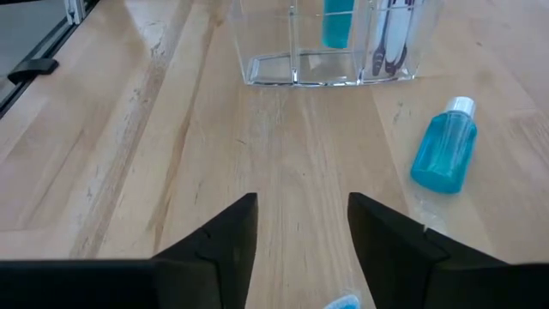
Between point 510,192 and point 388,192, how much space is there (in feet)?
0.286

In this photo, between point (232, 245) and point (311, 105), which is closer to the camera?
point (232, 245)

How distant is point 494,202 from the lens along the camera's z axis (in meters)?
0.197

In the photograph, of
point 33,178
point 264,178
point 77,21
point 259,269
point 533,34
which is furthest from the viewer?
point 77,21

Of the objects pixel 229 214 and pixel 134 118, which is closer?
pixel 229 214

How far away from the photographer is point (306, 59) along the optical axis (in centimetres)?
32.1

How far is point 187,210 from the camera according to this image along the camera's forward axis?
0.220 meters

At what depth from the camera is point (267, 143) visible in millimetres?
253

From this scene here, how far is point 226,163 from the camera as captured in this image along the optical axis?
244 mm

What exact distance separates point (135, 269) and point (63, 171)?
291 mm

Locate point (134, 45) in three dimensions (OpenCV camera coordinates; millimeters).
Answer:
(-199, -154, 384)

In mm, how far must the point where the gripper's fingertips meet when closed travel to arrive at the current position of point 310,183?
115

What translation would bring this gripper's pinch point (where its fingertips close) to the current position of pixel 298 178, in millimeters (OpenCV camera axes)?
(7, 0, 117)

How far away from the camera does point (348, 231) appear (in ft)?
0.644

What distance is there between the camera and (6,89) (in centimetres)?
35.3

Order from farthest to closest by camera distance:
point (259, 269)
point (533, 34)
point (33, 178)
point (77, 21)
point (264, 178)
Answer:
point (77, 21), point (533, 34), point (33, 178), point (264, 178), point (259, 269)

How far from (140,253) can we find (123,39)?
0.332 meters

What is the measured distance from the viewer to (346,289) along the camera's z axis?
0.174 m

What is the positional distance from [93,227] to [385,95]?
0.937 ft

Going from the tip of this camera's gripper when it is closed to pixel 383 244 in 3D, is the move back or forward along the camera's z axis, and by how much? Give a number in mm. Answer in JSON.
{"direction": "back", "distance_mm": 32}

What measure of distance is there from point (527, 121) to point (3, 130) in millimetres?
523

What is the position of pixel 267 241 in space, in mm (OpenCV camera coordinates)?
(-7, 61, 198)

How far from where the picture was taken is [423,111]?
10.09 inches

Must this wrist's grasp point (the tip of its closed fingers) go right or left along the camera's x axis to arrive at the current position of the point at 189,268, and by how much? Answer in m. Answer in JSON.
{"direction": "left", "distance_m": 0.024}

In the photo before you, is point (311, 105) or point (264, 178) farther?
point (311, 105)

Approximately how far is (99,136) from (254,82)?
6.71 inches

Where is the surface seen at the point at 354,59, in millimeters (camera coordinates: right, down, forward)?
(82, -101, 290)
